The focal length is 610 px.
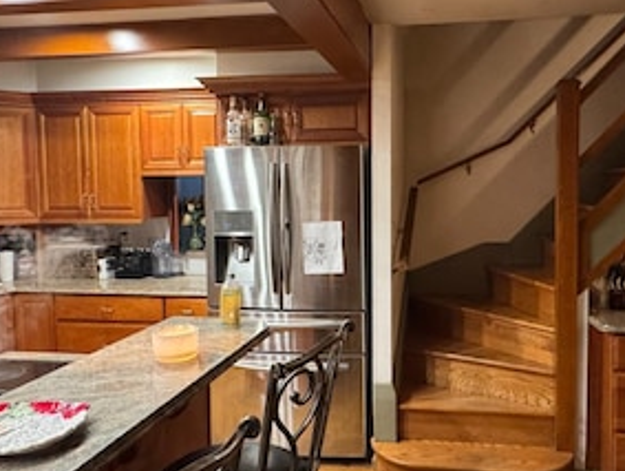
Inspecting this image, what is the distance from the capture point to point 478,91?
4.28m

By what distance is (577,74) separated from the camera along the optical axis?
3939 mm

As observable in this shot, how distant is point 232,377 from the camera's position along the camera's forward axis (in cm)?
352

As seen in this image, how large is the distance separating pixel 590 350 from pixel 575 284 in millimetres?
337

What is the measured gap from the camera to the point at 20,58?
362 cm

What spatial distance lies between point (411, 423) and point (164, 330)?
184 centimetres

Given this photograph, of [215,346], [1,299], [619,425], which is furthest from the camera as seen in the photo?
[1,299]

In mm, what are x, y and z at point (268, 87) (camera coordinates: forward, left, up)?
(3634, 240, 880)

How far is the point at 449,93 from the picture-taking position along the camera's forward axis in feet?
14.3

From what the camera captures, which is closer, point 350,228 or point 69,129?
point 350,228

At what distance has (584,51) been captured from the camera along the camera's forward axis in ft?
13.1

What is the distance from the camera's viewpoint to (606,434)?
2883 millimetres

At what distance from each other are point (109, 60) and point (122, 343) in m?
2.76

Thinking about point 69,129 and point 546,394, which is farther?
point 69,129

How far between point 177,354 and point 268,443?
1.84ft

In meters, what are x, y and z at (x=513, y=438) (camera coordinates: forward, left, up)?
(3.15, -1.07, -1.07)

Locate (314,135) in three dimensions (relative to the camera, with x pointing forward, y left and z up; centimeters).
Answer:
(361, -3, 59)

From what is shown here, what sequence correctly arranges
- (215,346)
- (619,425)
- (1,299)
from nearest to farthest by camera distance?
1. (215,346)
2. (619,425)
3. (1,299)

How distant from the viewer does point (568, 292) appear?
9.74 feet

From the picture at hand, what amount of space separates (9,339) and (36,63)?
1842mm

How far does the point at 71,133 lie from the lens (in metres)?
4.32

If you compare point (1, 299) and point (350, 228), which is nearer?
point (350, 228)

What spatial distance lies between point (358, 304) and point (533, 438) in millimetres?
1155
